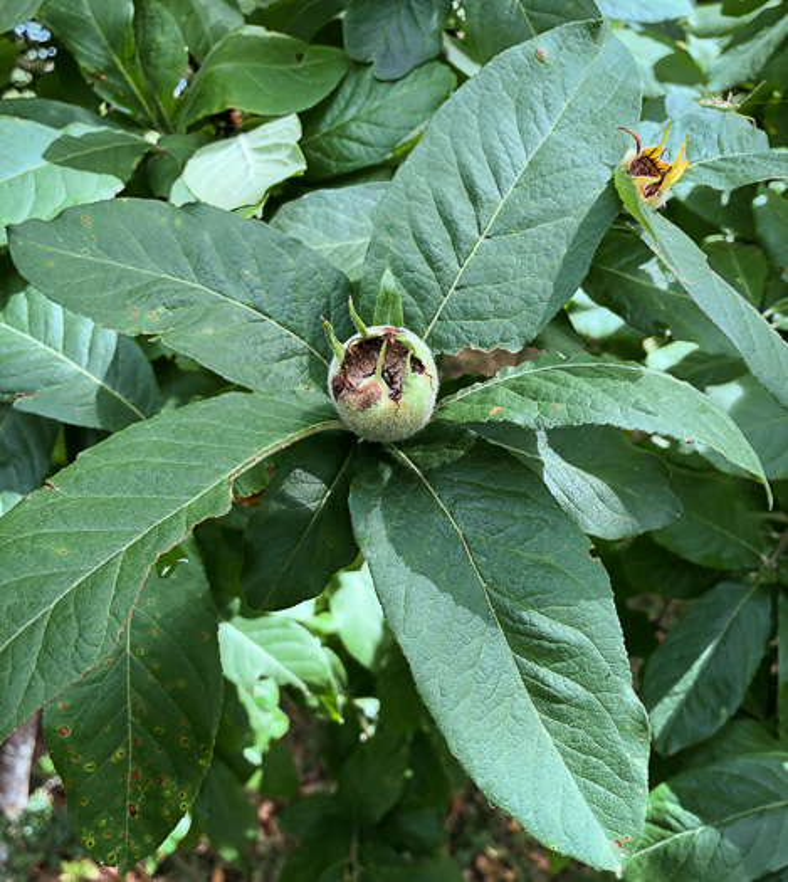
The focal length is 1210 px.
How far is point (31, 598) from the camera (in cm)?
28.6
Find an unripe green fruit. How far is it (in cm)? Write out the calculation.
Position in the image: (383, 383)
Edges: (383, 441), (385, 326)
Apparent size = √((385 - 383)² + (441 - 326)²) = 115 px
Real size ≈ 3.1 cm
Distance from the camera = focal length · real size / apparent size = 1210 · 3.1 / 115 = 32.6 cm
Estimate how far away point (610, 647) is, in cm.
31.5
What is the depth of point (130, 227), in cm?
35.2
